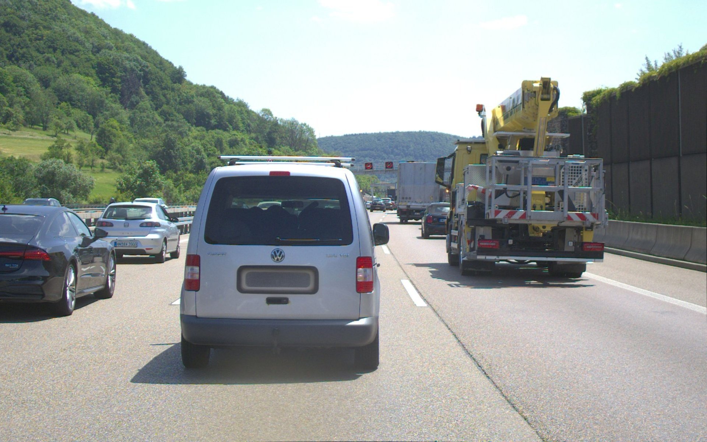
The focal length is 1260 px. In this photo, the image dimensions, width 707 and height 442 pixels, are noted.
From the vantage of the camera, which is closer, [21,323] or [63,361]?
[63,361]

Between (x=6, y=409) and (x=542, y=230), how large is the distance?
17082 mm

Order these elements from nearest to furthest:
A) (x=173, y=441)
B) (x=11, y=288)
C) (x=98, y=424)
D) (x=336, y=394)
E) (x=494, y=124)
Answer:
(x=173, y=441)
(x=98, y=424)
(x=336, y=394)
(x=11, y=288)
(x=494, y=124)

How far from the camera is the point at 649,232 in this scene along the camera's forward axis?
36063mm

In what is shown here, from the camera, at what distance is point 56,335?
45.0 feet

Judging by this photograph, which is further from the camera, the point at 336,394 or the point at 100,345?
the point at 100,345

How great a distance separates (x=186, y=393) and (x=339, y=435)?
209 centimetres

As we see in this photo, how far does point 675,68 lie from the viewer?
40.0 metres

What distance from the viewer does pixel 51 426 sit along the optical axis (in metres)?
8.39

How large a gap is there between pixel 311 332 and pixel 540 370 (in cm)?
231

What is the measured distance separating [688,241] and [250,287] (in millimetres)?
23294

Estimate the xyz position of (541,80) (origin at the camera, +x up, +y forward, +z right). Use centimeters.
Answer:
(248, 2309, 348)

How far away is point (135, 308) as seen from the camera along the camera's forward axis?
17.2 metres

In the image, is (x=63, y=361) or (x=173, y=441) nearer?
(x=173, y=441)

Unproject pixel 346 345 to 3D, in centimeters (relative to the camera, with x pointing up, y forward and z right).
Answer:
(-102, 1009, -4)

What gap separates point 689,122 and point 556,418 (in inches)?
1251

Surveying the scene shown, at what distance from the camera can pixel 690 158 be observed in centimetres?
3902

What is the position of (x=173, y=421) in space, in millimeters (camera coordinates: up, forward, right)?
(-1397, 8681, -1219)

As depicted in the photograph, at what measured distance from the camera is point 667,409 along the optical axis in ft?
30.2

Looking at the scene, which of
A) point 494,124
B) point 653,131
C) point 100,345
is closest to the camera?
point 100,345

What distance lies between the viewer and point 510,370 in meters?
11.2

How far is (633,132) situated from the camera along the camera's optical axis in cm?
4796

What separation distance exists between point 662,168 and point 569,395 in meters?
34.6
